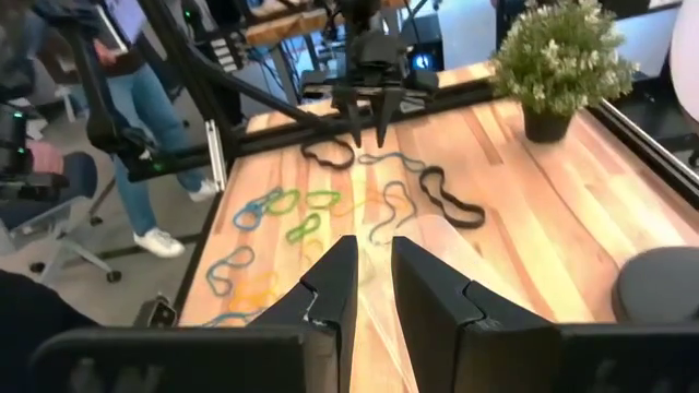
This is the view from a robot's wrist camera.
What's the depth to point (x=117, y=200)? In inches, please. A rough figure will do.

Approx. 96 in.

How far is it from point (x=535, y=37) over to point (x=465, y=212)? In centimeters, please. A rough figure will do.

Approx. 27 cm.

